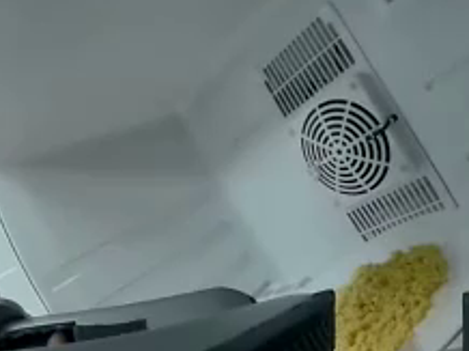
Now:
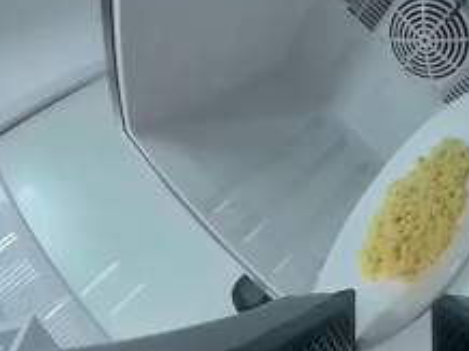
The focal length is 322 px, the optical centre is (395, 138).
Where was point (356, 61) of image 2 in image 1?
[258, 146]
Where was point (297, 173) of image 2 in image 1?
[164, 257]
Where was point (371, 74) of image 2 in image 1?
[273, 166]
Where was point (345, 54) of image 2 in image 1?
[247, 135]
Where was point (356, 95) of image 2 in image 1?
[252, 179]
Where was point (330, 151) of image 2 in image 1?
[209, 236]
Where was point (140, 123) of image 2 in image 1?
out of view
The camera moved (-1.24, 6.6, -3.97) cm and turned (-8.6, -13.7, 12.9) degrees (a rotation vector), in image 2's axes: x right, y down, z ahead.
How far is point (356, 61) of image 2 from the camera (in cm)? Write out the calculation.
Match in image 1: (258, 146)
Lens distortion: too large to triangulate
Estimated depth ≈ 35.7 cm
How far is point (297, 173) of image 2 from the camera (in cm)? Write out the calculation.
Match in image 1: (164, 257)
Lens distortion: too large to triangulate
Estimated depth ≈ 34.3 cm
